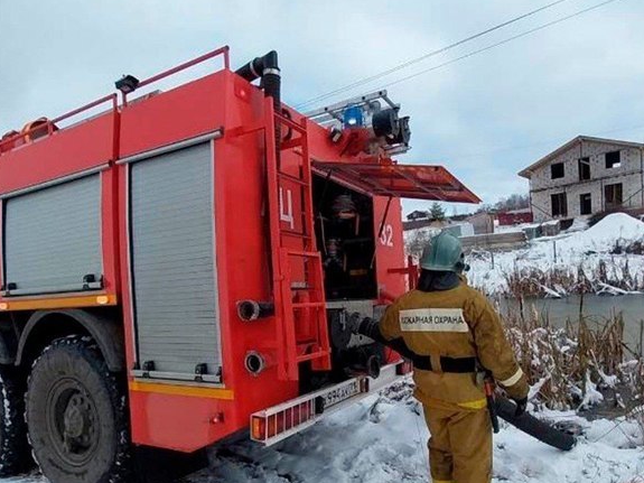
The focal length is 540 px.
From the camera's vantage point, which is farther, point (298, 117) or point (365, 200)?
point (365, 200)

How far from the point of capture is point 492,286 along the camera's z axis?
1052 cm

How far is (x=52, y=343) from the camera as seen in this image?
13.7 feet

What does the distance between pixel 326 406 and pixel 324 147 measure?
1.98m

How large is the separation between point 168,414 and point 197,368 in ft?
1.37

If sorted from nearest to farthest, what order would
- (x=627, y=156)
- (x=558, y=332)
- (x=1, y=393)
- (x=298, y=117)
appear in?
(x=298, y=117) < (x=1, y=393) < (x=558, y=332) < (x=627, y=156)

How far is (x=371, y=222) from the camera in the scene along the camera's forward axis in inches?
186

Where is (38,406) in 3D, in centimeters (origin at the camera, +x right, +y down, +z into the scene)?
(-215, 125, 420)

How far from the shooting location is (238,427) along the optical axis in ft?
10.0

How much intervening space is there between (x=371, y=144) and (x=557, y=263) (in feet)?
51.6

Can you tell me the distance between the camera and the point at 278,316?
305 cm

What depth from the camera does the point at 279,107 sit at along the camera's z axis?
11.2 ft

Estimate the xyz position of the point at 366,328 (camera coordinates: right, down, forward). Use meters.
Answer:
(0.31, 0.60, 3.71)

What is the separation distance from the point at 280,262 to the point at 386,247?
2.02m

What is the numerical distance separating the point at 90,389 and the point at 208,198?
1701mm

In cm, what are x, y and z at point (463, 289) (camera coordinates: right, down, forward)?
(84, 29, 319)

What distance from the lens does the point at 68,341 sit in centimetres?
401

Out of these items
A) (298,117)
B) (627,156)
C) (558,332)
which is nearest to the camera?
(298,117)

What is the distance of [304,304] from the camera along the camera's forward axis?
10.2 feet

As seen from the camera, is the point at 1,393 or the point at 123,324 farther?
the point at 1,393

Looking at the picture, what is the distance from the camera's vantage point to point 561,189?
41569 millimetres

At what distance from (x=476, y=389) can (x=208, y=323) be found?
5.29 ft

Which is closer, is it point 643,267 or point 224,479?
point 224,479
